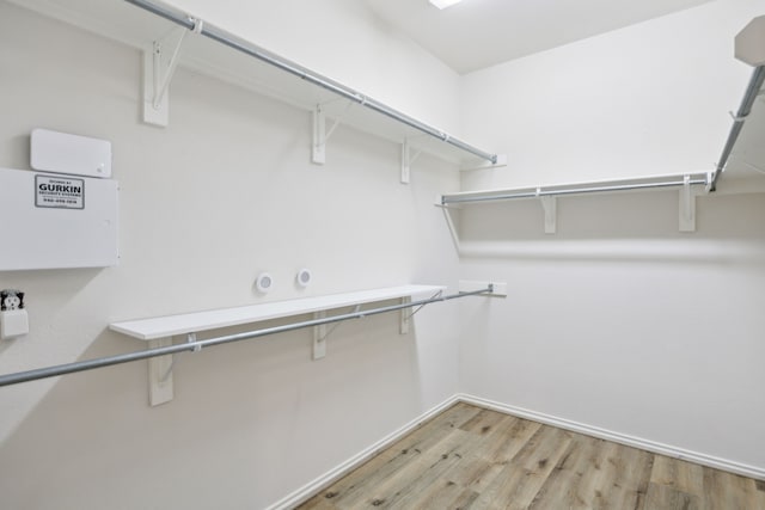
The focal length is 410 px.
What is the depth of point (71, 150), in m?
1.224
